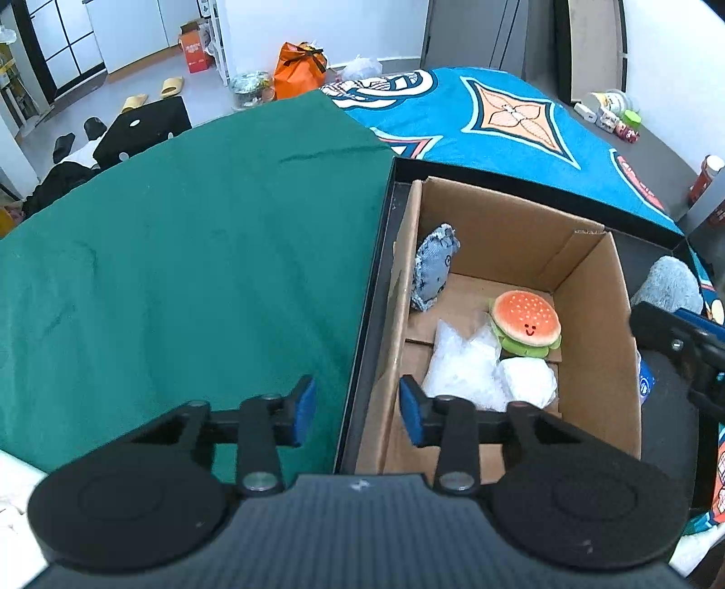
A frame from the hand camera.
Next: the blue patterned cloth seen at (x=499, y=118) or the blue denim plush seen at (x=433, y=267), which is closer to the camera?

blue denim plush

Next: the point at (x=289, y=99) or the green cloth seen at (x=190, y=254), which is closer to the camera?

green cloth seen at (x=190, y=254)

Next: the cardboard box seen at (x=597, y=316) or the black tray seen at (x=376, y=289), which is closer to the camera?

cardboard box

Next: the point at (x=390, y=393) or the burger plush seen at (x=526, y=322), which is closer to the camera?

point at (x=390, y=393)

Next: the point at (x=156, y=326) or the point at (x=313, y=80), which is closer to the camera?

point at (x=156, y=326)

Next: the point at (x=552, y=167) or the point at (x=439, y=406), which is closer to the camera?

point at (x=439, y=406)

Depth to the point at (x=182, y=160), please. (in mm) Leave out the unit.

357

